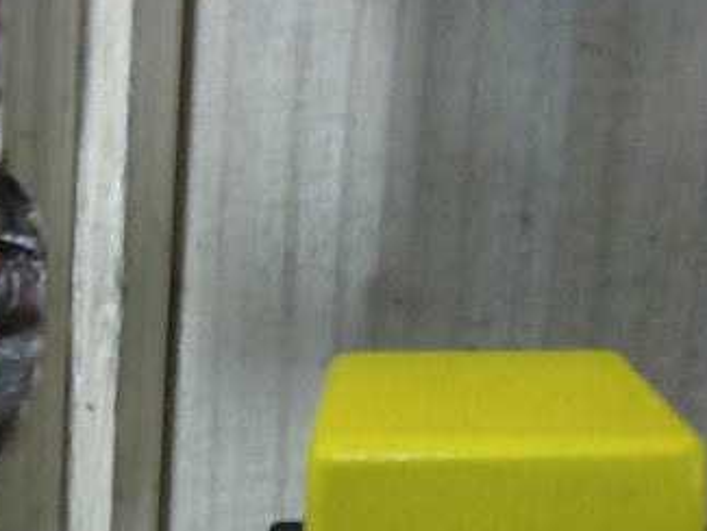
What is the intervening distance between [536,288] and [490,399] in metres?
0.06

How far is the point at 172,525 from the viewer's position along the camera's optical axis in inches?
8.12

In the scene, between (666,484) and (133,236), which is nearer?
(666,484)

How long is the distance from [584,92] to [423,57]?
0.03m

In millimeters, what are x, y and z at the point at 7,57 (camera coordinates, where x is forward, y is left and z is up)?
(132, 44, 27)

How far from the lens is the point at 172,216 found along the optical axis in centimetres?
19.7

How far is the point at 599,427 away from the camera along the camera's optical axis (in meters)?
0.12

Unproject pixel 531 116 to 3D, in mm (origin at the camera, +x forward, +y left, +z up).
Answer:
(191, -34, 28)

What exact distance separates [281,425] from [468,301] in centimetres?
4.4

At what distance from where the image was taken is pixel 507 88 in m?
0.19

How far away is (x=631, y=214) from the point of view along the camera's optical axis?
0.630ft

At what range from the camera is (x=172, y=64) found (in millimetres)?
186

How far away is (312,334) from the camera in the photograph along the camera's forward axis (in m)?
0.20

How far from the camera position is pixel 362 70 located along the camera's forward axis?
19.1 cm

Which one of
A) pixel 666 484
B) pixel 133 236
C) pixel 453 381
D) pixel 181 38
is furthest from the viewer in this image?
pixel 181 38

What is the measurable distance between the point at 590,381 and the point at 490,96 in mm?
67

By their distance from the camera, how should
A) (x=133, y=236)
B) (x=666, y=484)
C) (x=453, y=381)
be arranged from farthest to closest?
(x=133, y=236)
(x=453, y=381)
(x=666, y=484)

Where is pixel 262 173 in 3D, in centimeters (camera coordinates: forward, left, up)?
(19.5, 1.7, 1.8)

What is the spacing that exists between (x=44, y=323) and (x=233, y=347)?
0.172ft

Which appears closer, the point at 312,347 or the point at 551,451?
the point at 551,451

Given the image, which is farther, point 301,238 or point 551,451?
point 301,238

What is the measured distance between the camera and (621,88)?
0.619 ft

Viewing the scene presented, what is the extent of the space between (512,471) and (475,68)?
0.09m
